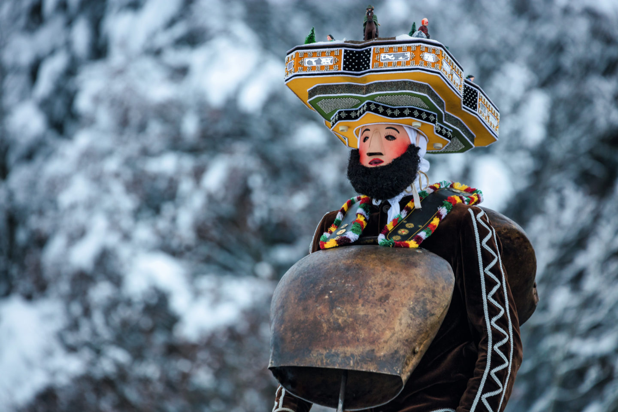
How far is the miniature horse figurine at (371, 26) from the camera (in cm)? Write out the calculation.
Edges: (371, 8), (371, 38)
Actual size ≈ 9.3 cm
Size in pixels = 38 - 8 = 30 px
Focal length ≈ 3270 px
Distance from the camera = focal length × actual size / size in pixels = 3270 × 9.3 / 30 = 1013.7 cm
